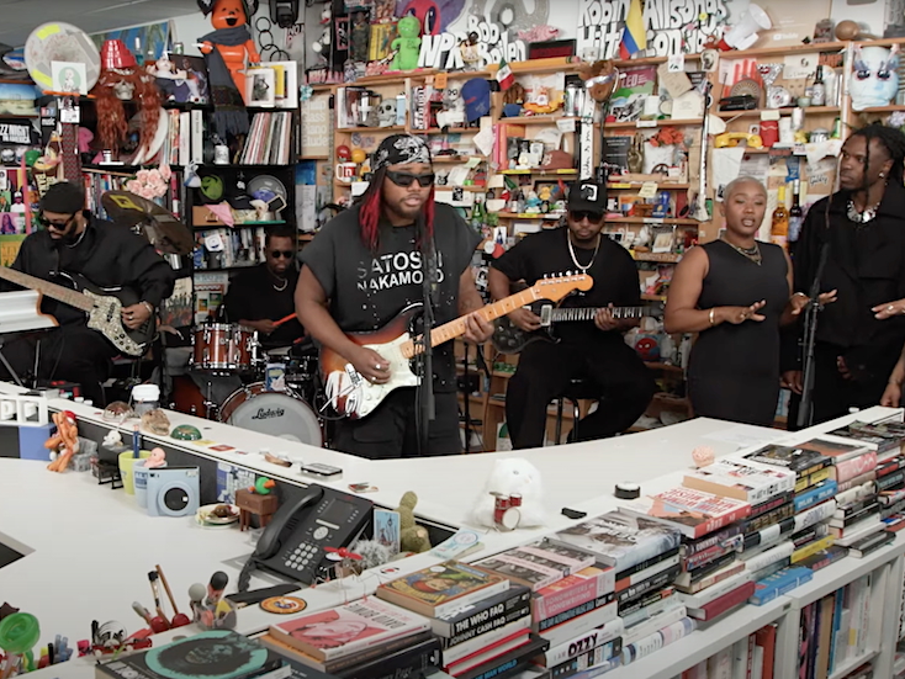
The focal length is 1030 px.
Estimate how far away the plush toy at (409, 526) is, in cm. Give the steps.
Opposite edges: (409, 491), (416, 553)
True size parallel to the image plane: about 13.9 cm
Size in the image = sqrt((416 - 409)^2 + (553 - 491)^2) = 62 px
Distance = focal length * true size / size in the image = 1030 * 13.9 / 62 = 230.9 cm
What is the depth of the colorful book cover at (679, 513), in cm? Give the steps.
Opposite edges: (623, 508), (750, 513)
True size parallel to the image plane: about 26.7 cm
Size in the image = sqrt((750 - 623)^2 + (513 - 508)^2) = 127 px
Distance = focal length * true size / size in the image = 1030 * 26.7 / 127 = 216.5 cm
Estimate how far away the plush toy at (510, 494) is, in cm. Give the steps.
Opposite edges: (467, 516), (543, 516)
True size parallel to the image plane: about 16.3 cm
Size in the image = 543 - 467 = 76 px
Distance = focal length * true size / size in the image = 1030 * 16.3 / 76 = 220.9 cm
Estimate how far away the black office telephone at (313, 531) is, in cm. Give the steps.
Opposite edges: (337, 490), (243, 591)
True size parallel to the image plane: about 31.4 cm
Size in the image = sqrt((337 - 243)^2 + (591 - 490)^2) = 138 px
Distance = focal length * true size / size in the image = 1030 * 31.4 / 138 = 234.4 cm
